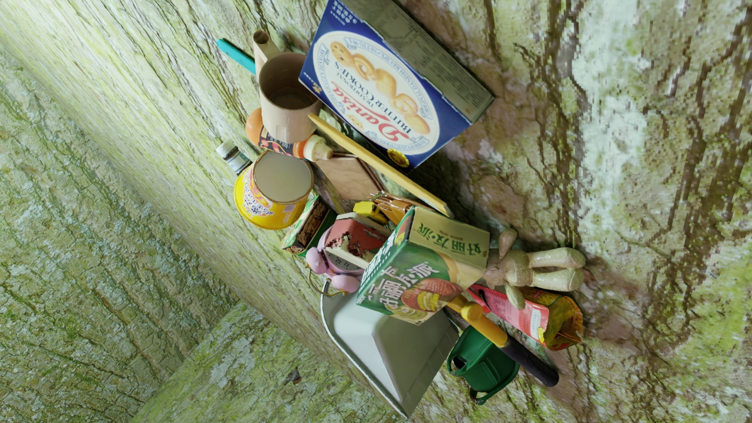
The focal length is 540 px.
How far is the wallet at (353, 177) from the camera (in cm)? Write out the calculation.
Endpoints: (333, 153), (368, 198)
Actual size ≈ 9.2 cm
Size in pixels = sqrt((368 - 333)^2 + (198 - 153)^2) = 57 px
Depth = focal length * actual size / size in pixels = 540 * 9.2 / 57 = 87.2 cm
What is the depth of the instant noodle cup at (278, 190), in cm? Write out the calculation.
Endpoints: (233, 187), (312, 187)
Actual size ≈ 14.3 cm
Size in pixels = 312 - 233 = 79 px
Depth = focal length * actual size / size in pixels = 540 * 14.3 / 79 = 97.7 cm
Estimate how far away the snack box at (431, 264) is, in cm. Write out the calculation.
Endpoints: (444, 216), (404, 321)
Actual size ≈ 16.2 cm
Size in pixels = sqrt((444 - 404)^2 + (321 - 216)^2) = 112 px
Depth = focal length * actual size / size in pixels = 540 * 16.2 / 112 = 78.1 cm
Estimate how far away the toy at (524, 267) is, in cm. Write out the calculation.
Endpoints: (488, 255), (581, 284)
Actual size ≈ 12.3 cm
Size in pixels = sqrt((581 - 488)^2 + (284 - 255)^2) = 97 px
Depth = focal length * actual size / size in pixels = 540 * 12.3 / 97 = 68.5 cm
